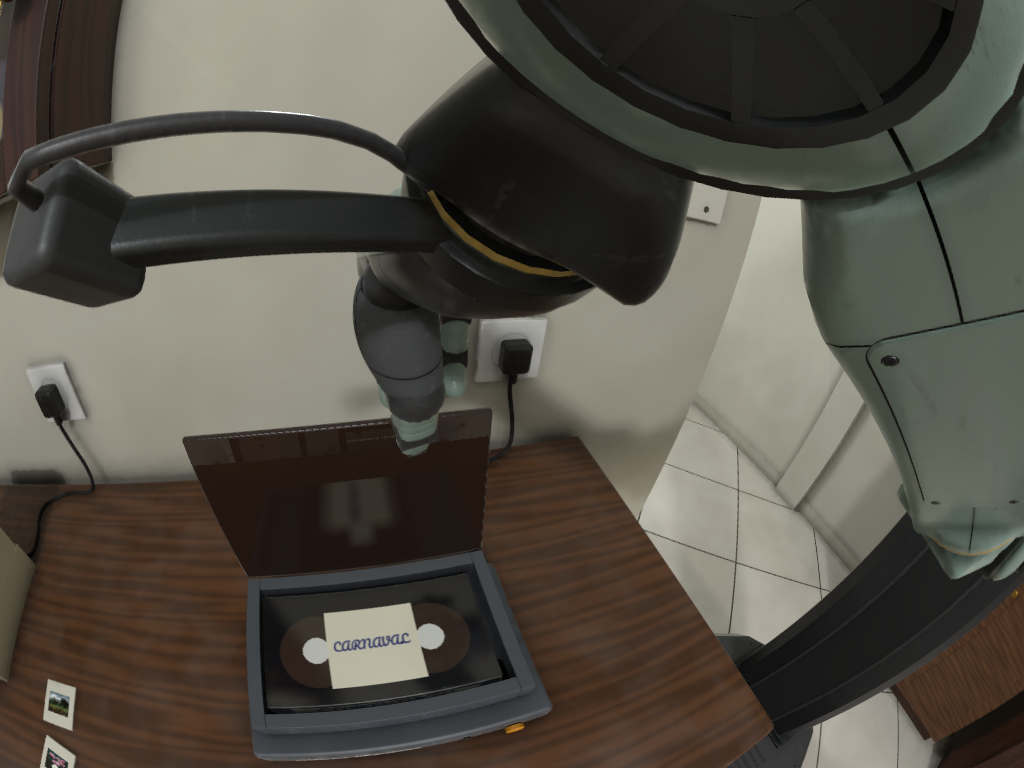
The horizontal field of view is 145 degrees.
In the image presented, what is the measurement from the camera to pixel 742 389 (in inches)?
74.77

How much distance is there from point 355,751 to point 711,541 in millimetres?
1552

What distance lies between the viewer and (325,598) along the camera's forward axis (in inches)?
11.29

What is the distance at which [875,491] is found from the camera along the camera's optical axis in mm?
1172

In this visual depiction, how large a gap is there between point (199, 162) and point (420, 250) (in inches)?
14.25

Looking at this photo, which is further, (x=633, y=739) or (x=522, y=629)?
(x=522, y=629)

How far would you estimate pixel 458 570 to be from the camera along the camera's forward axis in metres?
0.342

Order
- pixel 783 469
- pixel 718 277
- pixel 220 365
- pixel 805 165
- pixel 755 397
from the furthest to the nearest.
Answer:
pixel 755 397
pixel 783 469
pixel 718 277
pixel 220 365
pixel 805 165

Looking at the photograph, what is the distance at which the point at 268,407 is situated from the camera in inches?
16.60

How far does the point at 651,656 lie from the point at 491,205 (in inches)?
16.54

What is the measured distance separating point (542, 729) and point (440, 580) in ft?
0.544

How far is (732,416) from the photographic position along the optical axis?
1.977 meters

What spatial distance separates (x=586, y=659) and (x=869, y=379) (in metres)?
0.367

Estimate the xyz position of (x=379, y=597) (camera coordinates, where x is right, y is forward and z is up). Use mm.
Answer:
(-113, 299, -182)

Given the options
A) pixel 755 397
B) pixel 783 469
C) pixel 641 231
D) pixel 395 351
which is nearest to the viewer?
pixel 641 231

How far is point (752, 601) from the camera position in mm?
1159

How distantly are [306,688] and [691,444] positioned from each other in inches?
79.44

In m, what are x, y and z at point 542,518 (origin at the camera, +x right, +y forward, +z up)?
(0.037, 0.467, -0.161)

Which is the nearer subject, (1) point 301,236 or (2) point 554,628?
(1) point 301,236

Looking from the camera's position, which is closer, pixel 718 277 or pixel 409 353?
pixel 409 353

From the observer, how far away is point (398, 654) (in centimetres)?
25.9

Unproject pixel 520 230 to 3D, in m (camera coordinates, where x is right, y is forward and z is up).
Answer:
(0.002, 0.072, 0.029)

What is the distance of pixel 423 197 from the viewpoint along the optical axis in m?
0.086
